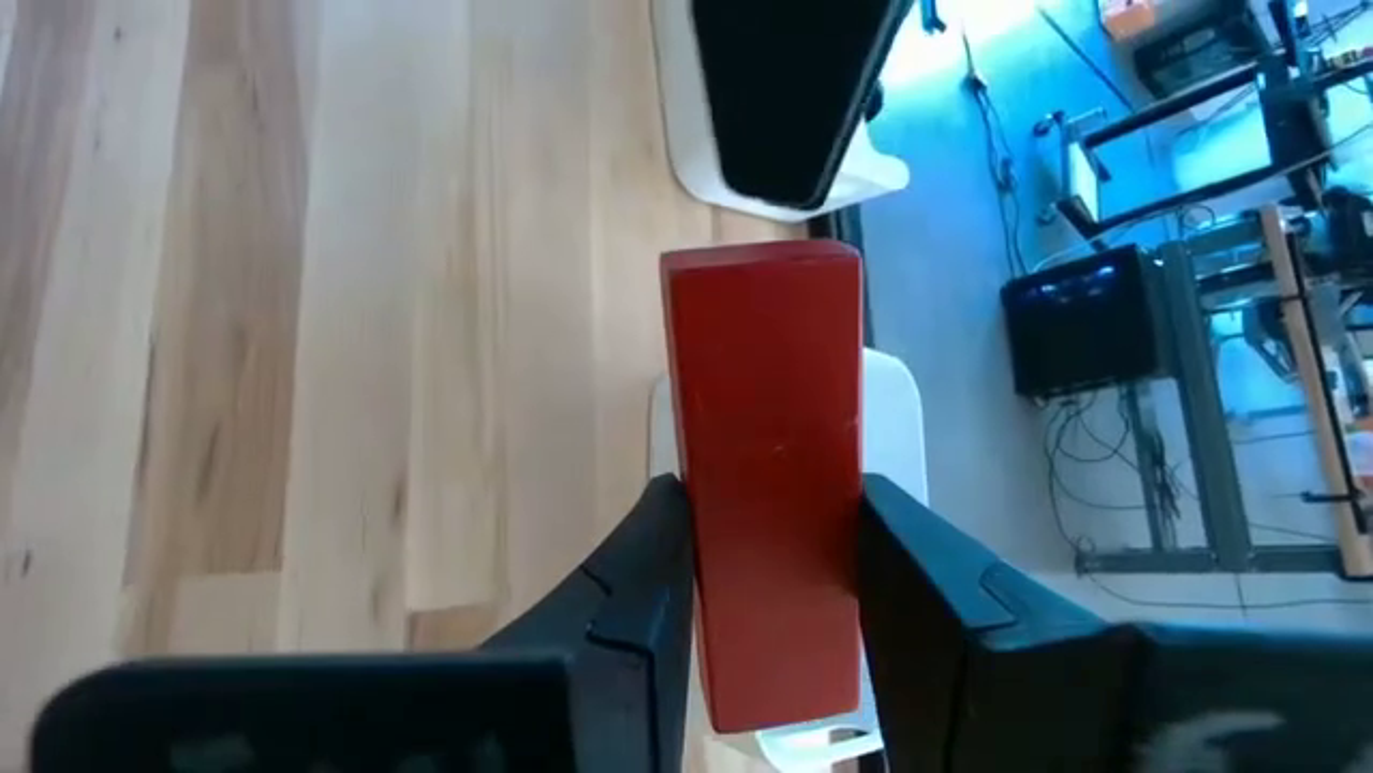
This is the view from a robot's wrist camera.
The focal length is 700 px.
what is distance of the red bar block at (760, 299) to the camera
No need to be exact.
9cm
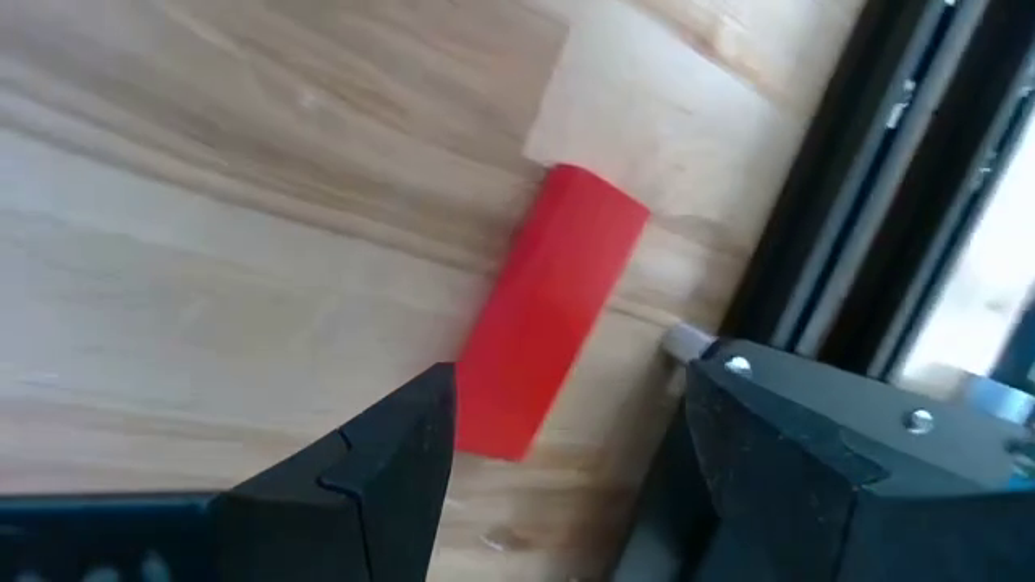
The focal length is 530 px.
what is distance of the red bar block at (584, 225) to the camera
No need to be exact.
13cm
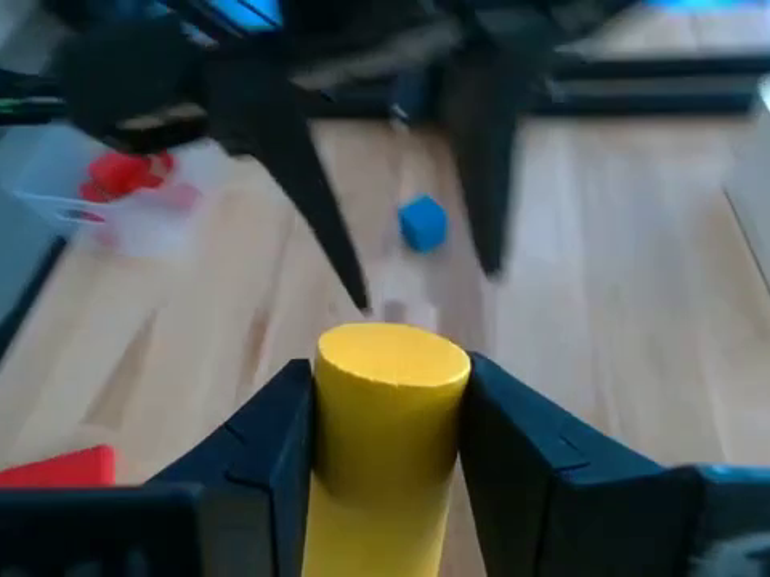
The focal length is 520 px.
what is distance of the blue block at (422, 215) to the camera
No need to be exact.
42cm
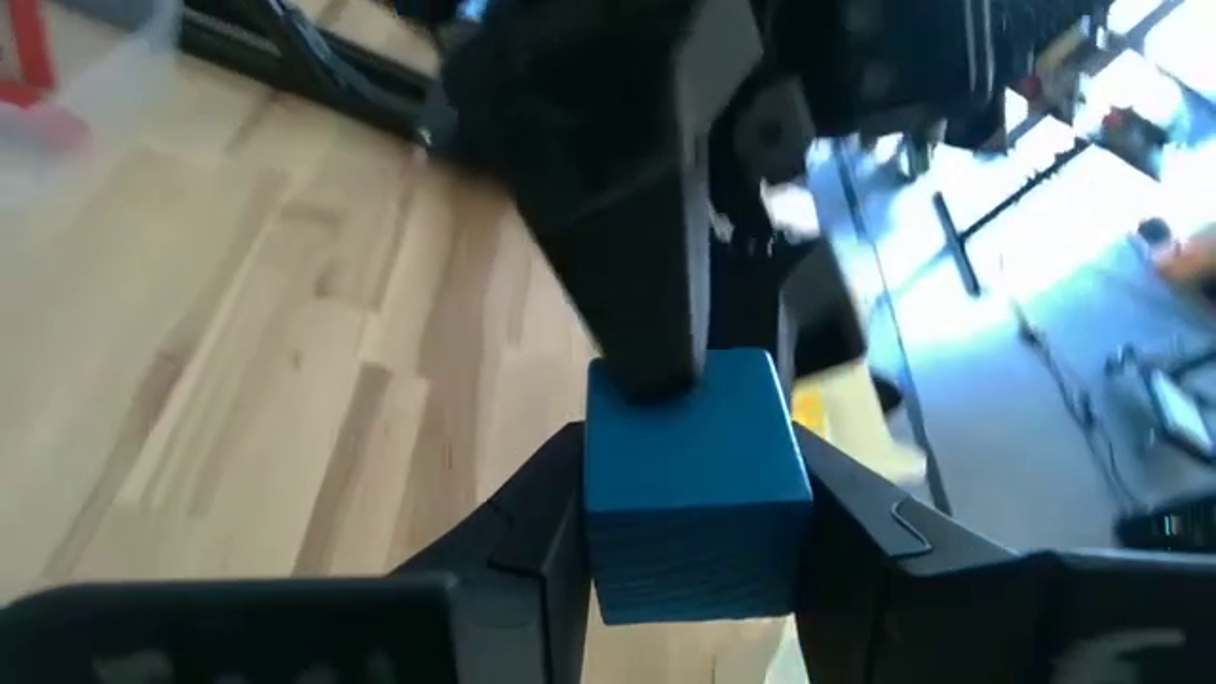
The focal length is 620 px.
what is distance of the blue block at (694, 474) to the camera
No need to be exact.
8cm
